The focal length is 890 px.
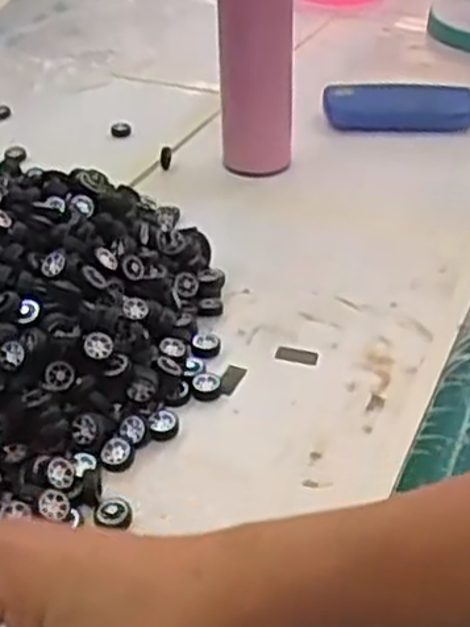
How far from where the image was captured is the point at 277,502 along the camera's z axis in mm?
490

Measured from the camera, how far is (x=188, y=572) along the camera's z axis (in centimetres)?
30.7

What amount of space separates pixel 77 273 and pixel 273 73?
1.020 ft

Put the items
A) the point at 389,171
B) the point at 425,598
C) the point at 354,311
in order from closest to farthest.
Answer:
the point at 425,598, the point at 354,311, the point at 389,171

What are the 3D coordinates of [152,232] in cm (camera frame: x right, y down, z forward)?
(-5.9, -5.8, 64.2)

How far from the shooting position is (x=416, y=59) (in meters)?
1.069

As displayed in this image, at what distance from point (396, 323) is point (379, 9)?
0.731 m

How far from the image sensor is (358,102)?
0.878 m

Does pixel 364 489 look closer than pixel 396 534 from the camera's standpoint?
No

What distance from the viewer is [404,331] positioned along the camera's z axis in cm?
61.3

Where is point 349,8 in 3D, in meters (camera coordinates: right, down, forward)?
(0.160, -0.426, 1.246)

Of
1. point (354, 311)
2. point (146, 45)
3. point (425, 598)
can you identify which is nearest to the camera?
point (425, 598)

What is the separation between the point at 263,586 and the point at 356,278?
1.249 feet

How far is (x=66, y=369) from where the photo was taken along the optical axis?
52.6 cm

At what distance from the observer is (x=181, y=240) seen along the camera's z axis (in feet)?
2.171

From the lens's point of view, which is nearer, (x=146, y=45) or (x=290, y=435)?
(x=290, y=435)

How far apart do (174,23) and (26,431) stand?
698 millimetres

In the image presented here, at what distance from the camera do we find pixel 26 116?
0.923m

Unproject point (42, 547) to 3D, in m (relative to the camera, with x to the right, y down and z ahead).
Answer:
(-0.064, 0.078, 0.299)

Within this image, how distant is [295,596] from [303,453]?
209 millimetres

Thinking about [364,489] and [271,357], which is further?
[271,357]

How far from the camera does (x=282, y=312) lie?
630 millimetres

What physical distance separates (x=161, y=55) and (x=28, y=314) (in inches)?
24.13
